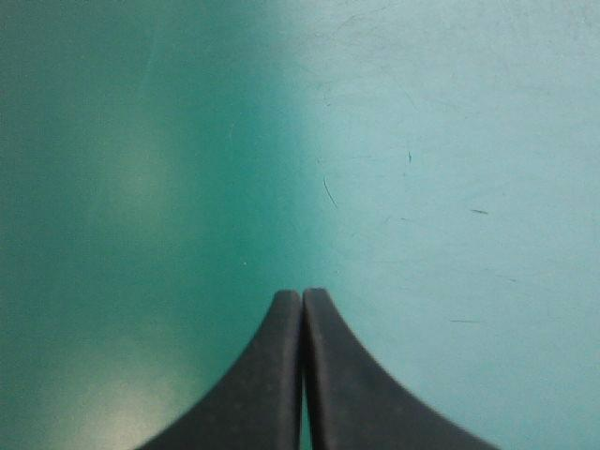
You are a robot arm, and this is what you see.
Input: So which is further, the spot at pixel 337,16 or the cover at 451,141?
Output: spot at pixel 337,16
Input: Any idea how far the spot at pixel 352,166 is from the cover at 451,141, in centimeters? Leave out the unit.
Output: 6.3
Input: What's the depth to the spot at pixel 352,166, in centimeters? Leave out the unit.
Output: 27.9
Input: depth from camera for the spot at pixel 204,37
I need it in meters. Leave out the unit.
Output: 0.324
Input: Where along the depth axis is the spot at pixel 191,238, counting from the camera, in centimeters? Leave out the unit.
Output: 26.5
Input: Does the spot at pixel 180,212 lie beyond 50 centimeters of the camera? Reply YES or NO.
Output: NO
